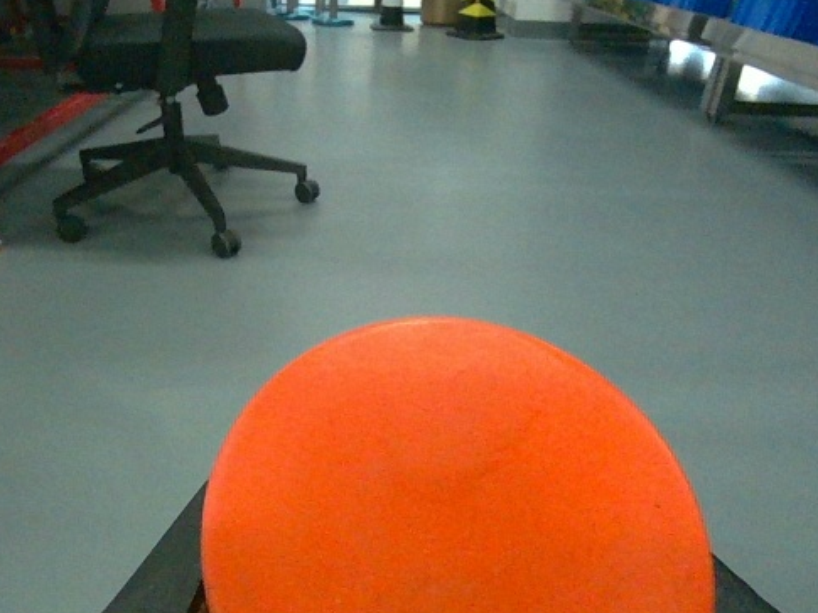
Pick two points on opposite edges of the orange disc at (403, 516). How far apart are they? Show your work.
Real size: about 4.9 cm
Opposite edges: (203, 516), (702, 516)
Size in pixels = 702 - 203 = 499 px
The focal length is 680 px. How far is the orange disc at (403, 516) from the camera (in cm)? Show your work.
Distance = focal length * real size / size in pixels = 680 * 4.9 / 499 = 6.7 cm
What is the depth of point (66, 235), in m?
1.51
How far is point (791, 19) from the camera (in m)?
1.96
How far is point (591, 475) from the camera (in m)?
0.06
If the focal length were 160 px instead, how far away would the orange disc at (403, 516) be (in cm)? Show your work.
Distance = focal length * real size / size in pixels = 160 * 4.9 / 499 = 1.6 cm
